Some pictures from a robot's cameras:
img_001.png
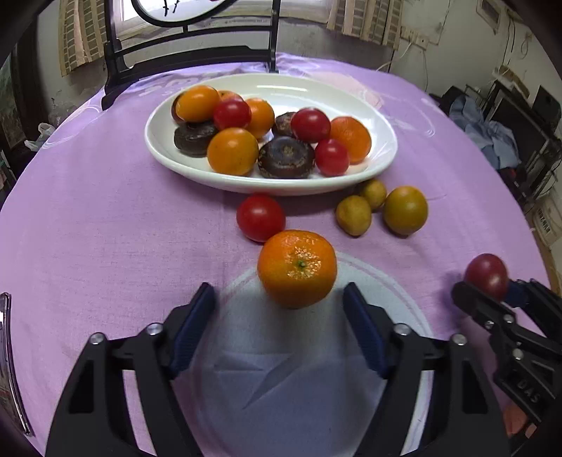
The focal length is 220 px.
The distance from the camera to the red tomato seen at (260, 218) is 0.124 metres.
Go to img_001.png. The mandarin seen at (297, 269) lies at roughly 0.103 metres from the camera.
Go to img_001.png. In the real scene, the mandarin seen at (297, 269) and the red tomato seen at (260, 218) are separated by 0.039 metres, point to point.
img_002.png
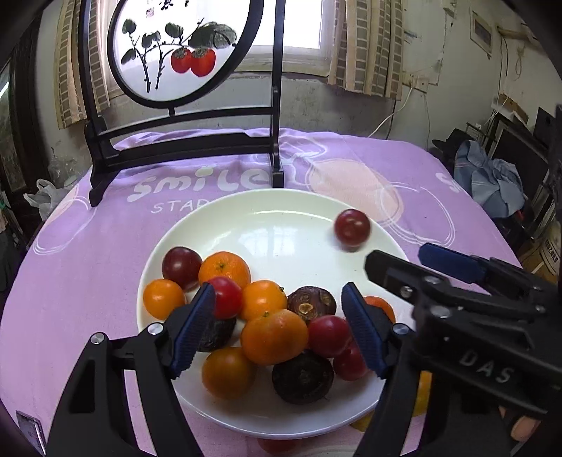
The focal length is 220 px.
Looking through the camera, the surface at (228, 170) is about 0.344 metres away.
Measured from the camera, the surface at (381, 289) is 0.195 metres away.
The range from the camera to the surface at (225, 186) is 0.309 metres.
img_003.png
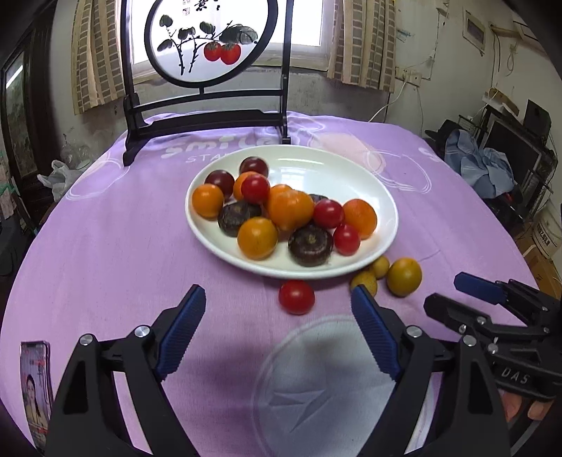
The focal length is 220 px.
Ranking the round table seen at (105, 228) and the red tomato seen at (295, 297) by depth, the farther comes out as the round table.
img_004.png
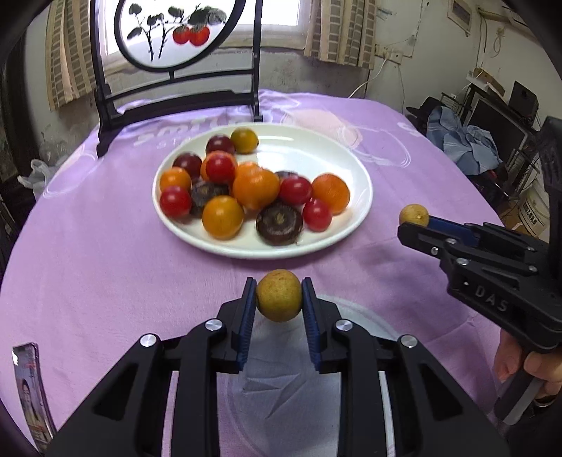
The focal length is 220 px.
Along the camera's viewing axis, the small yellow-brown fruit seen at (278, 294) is 0.105 metres out.
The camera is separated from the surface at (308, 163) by 0.292 metres.
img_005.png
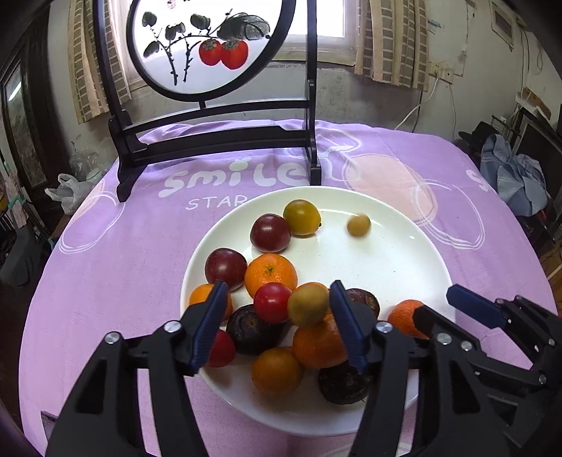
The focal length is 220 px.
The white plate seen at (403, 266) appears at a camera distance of 0.205 metres.
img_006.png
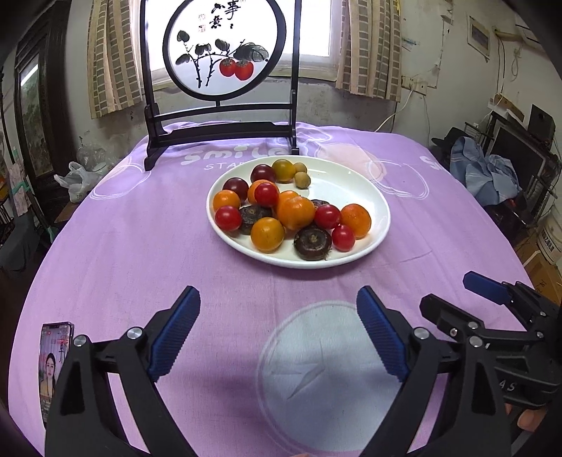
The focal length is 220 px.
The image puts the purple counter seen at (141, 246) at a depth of 0.253 metres.
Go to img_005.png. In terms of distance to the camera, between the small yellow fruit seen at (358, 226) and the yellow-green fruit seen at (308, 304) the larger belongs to the small yellow fruit.
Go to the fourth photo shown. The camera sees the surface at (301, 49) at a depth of 0.728 metres.
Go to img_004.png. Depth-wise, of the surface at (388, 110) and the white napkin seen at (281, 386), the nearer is the white napkin seen at (281, 386).
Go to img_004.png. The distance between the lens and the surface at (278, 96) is 0.473 metres.
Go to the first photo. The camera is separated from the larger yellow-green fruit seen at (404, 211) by 0.132 metres.
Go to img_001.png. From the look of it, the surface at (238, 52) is 0.306 metres from the camera.
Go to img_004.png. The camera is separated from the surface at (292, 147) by 0.311 metres.
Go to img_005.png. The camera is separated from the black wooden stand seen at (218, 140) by 0.333 metres.
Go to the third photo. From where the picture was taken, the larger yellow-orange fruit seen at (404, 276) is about 0.172 metres away.
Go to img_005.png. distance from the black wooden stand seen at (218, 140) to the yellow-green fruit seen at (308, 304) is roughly 0.316 metres
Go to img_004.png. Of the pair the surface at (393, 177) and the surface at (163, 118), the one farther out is the surface at (163, 118).
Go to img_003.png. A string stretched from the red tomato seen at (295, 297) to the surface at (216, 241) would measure 0.095 metres.
